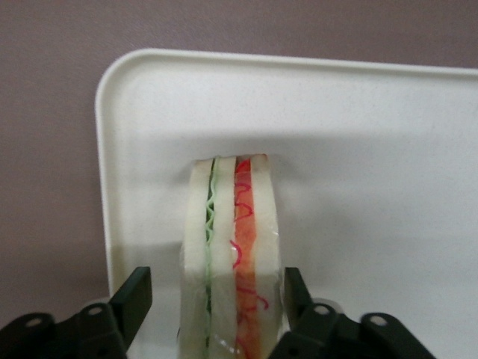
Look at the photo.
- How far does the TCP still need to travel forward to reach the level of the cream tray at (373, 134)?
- about 3.3 cm
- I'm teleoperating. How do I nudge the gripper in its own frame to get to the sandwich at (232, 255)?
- 0.8 cm to the right / 1.9 cm up / 1.4 cm back
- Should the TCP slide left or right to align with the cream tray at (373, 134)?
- right
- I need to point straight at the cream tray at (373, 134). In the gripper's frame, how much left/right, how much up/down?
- 9.6 cm to the right / 7.9 cm up
